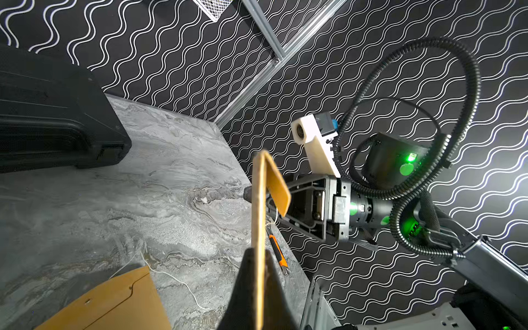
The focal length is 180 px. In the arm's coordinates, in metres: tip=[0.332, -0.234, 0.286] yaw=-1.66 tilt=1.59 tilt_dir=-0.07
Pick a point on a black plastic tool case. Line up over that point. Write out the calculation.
Black plastic tool case: pixel (61, 127)
Where the gripper would land: below the image
Offset right in the image ≈ -0.195 m
Offset up in the image ≈ 0.187 m
Image right, in the arm's axes = (cos(yaw), sin(yaw)) = (cos(-1.66), sin(-1.66)) = (-0.089, -0.996)
Image up, in the arm's axes = (-sin(yaw), cos(yaw)) = (0.996, -0.089)
Move = offset right * image right + offset up * image up = -0.195 * (-0.089, -0.996) + 0.187 * (0.996, -0.089) = (0.204, 0.178) m
Target = tip + move = (0.332, -0.234) + (0.204, 0.178) = (0.536, -0.056) m
Distance to move = sqrt(0.204^2 + 0.178^2) = 0.271 m
Lined up before moving (within 0.02 m)? 0.271 >= 0.02, so no
